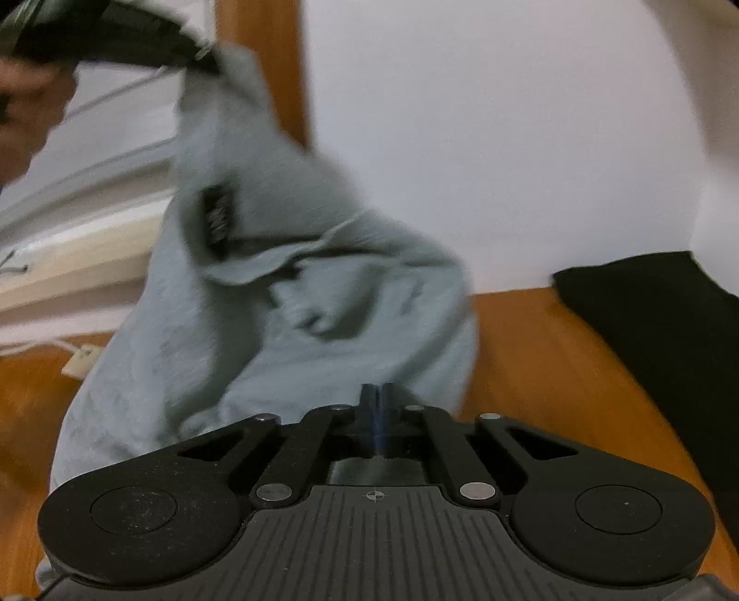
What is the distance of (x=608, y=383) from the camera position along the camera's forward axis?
0.819 feet

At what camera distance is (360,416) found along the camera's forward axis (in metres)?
0.102

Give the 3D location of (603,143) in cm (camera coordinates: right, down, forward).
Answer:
(29.2, -21.4, 31.8)

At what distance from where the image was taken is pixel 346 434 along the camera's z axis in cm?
9.1

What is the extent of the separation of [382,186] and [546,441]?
0.293 m

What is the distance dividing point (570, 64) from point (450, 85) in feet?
0.523

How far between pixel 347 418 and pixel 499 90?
0.338 m

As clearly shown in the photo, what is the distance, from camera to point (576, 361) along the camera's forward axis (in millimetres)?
280

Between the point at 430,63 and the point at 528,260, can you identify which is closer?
the point at 430,63

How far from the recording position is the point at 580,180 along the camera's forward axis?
0.344 m

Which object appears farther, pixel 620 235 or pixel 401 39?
pixel 620 235

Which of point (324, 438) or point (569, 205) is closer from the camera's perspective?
point (324, 438)

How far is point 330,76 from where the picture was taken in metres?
0.249

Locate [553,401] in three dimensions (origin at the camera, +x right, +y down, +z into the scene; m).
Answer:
(0.148, 0.070, 0.244)

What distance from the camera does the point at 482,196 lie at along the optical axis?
1.117 feet

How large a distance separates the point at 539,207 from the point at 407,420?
13.87 inches

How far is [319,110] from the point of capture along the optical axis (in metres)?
0.268

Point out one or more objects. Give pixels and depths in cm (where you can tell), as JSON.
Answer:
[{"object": "black garment", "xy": [669, 333]}, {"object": "white wall", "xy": [485, 138], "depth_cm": 30.4}, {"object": "wooden table", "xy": [554, 370], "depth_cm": 27.6}, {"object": "grey sweatshirt", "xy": [287, 296]}]
